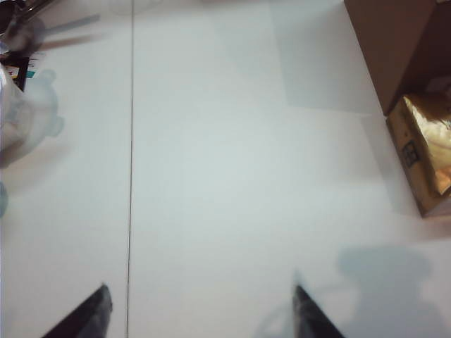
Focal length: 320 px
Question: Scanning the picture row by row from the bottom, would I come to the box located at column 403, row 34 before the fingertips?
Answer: No.

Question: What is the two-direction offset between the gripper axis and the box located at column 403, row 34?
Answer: Right 19.3 centimetres, then up 3.9 centimetres.

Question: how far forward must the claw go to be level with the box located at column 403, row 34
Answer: Approximately 31.5 centimetres.

